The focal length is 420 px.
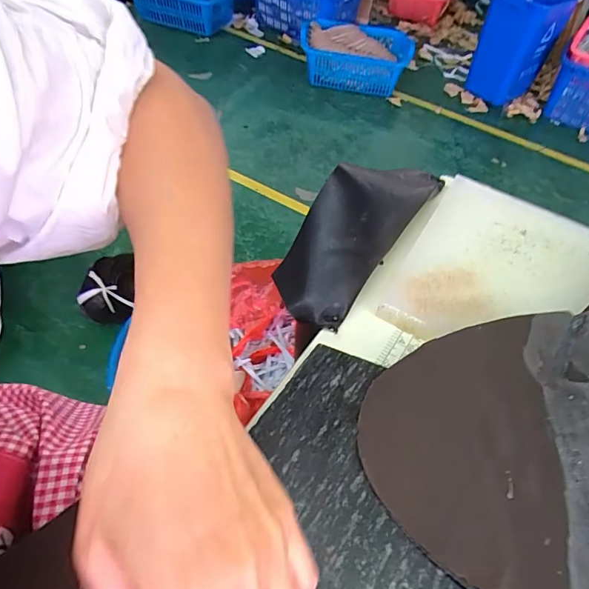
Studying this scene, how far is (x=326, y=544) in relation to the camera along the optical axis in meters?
0.21

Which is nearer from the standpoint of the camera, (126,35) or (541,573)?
(541,573)

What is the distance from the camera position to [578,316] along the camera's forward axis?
283 millimetres

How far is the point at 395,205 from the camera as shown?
0.37 m

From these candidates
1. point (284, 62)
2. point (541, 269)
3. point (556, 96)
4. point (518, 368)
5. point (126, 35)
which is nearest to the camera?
point (126, 35)

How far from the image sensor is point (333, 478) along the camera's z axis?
232mm

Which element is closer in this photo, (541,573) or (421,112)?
(541,573)

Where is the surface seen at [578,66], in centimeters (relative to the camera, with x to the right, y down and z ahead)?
(111.3, -88.2, 164.0)

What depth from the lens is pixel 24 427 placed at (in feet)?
1.19

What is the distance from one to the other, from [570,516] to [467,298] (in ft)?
0.54

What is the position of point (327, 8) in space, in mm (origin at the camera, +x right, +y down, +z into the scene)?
(161, -1274, 2002)

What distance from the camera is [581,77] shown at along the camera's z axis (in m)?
1.64

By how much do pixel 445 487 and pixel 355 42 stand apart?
205.5cm

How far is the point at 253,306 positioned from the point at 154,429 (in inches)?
36.49

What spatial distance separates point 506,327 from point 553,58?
7.309 ft

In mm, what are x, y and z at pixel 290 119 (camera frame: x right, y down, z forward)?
(-7, -746, 1894)

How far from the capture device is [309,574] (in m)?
0.17

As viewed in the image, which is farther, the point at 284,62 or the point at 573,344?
the point at 284,62

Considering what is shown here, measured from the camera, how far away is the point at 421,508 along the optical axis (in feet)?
0.72

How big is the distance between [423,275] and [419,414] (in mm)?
123

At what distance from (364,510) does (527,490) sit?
92 mm

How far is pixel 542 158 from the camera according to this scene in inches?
66.36

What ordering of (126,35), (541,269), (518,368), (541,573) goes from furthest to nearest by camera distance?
(541,269) → (518,368) → (126,35) → (541,573)
